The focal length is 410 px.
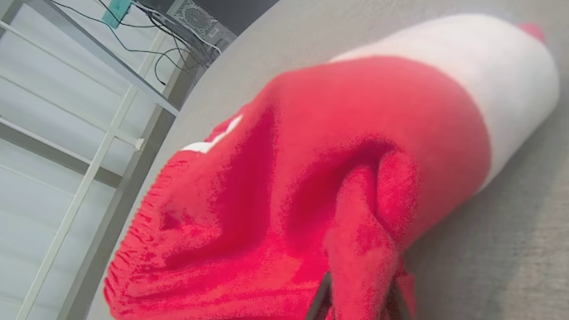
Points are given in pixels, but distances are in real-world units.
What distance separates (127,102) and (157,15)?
0.735m

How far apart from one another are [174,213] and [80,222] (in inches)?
68.43

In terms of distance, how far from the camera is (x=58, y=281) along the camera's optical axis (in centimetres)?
163.5

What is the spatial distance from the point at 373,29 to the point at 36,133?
1.710 meters

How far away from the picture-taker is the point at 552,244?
0.090m

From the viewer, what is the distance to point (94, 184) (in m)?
1.725

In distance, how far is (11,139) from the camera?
1.628m

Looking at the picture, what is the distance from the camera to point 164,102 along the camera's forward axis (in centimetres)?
138.7

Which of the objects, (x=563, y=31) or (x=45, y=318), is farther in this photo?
(x=45, y=318)

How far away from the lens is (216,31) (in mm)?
1164

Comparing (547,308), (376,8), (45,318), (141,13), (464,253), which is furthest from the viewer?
(45,318)

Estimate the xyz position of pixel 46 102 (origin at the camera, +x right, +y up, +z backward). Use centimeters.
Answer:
(-87.1, 20.4, -168.4)

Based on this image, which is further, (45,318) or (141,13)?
(45,318)

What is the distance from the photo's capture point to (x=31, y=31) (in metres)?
1.675

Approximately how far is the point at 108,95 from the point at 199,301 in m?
1.786

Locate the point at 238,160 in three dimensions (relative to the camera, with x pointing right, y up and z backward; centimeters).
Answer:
(-1.3, -0.1, -12.1)

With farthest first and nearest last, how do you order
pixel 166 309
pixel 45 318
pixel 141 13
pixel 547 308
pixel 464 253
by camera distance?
1. pixel 45 318
2. pixel 141 13
3. pixel 166 309
4. pixel 464 253
5. pixel 547 308

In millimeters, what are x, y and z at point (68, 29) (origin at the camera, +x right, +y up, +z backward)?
(-570, 345, -1227)

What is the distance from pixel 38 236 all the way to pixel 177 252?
175.7 cm

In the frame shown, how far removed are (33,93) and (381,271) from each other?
1.820m

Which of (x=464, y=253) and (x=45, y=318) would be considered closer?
(x=464, y=253)

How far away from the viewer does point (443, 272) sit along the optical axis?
11.3 cm

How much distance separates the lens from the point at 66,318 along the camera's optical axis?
1572 mm
